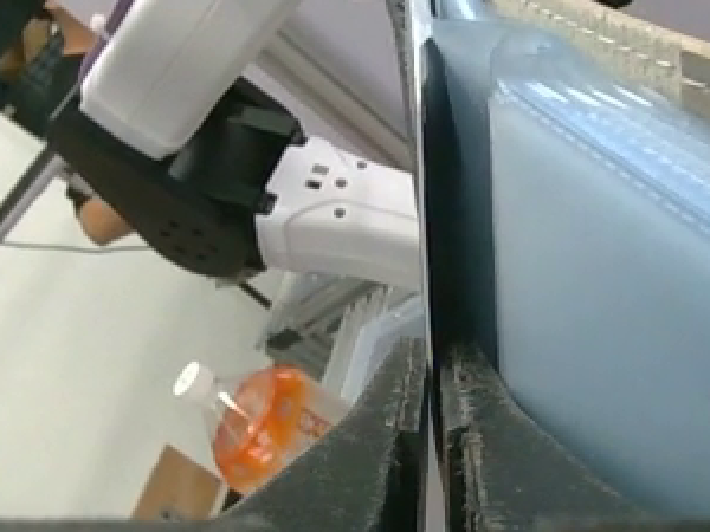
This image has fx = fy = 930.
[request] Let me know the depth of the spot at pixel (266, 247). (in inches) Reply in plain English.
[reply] From the lens, the spot at pixel (266, 247) is about 20.0in away.
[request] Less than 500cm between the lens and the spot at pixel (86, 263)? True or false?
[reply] true
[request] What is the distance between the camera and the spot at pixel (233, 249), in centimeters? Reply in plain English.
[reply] The spot at pixel (233, 249) has a depth from the camera of 50.7cm.
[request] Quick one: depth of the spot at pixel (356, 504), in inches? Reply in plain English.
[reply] Along the camera's viewing axis, the spot at pixel (356, 504) is 3.2in out.
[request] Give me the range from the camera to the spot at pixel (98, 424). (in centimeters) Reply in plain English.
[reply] The spot at pixel (98, 424) appears at a camera distance of 290.0cm.
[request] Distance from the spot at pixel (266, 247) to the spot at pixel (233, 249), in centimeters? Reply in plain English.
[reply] The distance separating the spot at pixel (233, 249) and the spot at pixel (266, 247) is roughly 1.8cm.
